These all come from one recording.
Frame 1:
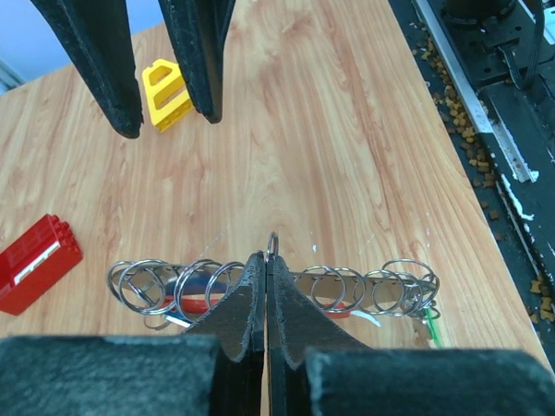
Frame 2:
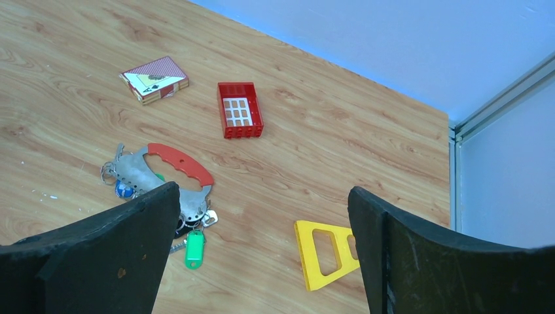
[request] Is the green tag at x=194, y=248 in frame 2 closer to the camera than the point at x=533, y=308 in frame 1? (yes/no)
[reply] No.
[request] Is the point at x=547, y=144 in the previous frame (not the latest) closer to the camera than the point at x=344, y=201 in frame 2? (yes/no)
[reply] Yes.
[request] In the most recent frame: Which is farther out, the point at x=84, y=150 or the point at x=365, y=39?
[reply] The point at x=365, y=39.
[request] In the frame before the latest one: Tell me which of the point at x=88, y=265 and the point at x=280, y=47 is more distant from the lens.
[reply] The point at x=280, y=47.
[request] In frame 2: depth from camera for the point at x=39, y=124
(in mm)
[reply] Roughly 411 millimetres.
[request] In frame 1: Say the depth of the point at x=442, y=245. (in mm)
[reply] Roughly 311 millimetres.
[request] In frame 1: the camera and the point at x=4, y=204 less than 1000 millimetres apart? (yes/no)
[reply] Yes.
